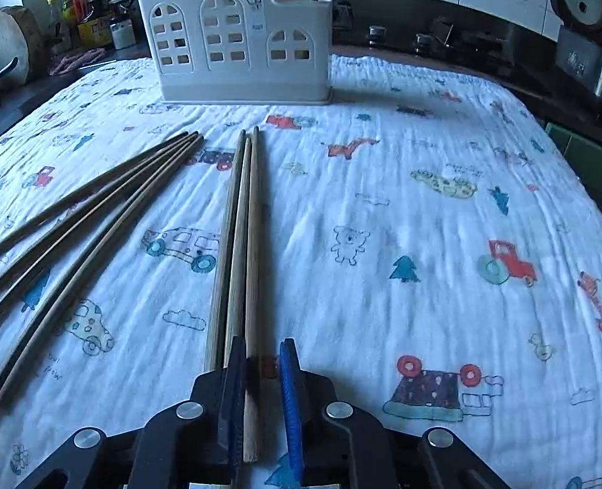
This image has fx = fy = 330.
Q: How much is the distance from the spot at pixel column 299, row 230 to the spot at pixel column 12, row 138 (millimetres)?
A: Approx. 446 mm.
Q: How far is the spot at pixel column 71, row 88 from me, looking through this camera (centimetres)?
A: Approx. 45.9 cm.
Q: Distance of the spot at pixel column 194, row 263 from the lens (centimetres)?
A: Approx. 16.7 cm.
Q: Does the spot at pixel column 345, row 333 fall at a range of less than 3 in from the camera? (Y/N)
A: N.
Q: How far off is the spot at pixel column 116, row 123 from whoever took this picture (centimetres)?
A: Approx. 30.1 cm.
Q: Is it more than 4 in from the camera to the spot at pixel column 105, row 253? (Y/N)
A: Y.
